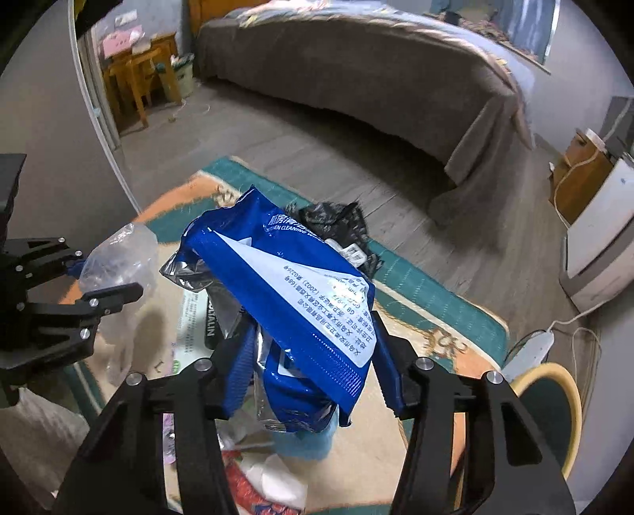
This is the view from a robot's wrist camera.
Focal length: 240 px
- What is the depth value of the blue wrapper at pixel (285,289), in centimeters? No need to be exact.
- Approximately 11 centimeters
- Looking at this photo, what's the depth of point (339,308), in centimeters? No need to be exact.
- Approximately 10 centimeters
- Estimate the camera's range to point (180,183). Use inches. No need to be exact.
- Approximately 27 inches
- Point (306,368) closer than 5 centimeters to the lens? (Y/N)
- N
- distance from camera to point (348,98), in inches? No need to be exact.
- Approximately 27 inches
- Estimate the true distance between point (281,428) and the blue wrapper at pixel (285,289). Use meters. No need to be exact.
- Approximately 0.07 meters
